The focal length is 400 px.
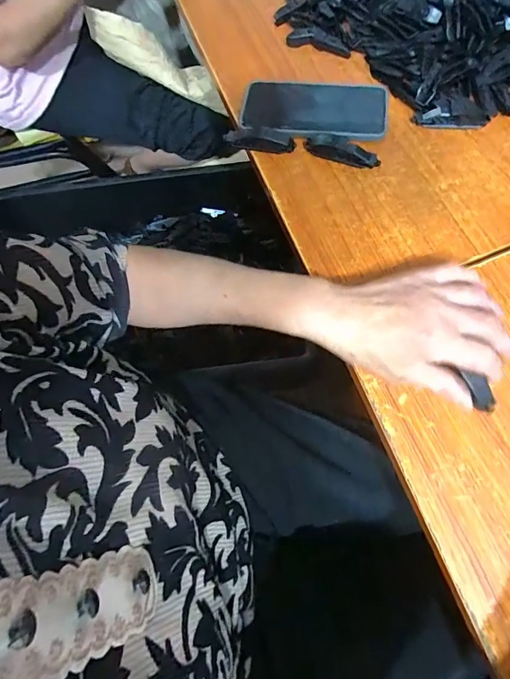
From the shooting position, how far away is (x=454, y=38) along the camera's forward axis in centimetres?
38.8

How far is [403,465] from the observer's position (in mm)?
335

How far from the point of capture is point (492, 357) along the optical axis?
0.997 ft

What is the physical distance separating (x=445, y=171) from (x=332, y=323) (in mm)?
226

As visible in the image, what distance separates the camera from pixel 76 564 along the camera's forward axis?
235 millimetres

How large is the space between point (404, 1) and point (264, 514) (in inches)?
23.15

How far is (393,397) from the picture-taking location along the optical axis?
345 mm

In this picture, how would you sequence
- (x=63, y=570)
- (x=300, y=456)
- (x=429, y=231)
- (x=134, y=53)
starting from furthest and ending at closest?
(x=134, y=53) → (x=300, y=456) → (x=429, y=231) → (x=63, y=570)

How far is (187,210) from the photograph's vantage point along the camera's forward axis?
0.873 metres

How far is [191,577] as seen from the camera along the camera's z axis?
0.293 m

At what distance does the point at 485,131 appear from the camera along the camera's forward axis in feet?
1.292

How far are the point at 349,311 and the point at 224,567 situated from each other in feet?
0.728

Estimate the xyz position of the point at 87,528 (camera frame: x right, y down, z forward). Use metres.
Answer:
(-0.086, 0.094, 0.245)

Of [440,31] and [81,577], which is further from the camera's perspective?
[440,31]

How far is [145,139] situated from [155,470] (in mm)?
663

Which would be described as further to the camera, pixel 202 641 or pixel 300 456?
pixel 300 456

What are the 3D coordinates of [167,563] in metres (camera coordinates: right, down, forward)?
(-0.051, 0.131, 0.285)

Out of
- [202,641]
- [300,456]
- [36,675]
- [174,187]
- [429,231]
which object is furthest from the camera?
[174,187]

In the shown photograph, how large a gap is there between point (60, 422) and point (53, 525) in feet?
0.166

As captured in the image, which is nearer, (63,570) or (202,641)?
(63,570)

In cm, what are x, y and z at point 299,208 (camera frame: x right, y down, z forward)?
(4.7, -13.9, 39.4)

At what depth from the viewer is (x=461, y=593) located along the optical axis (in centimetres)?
31.5

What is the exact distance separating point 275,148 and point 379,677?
0.500 meters
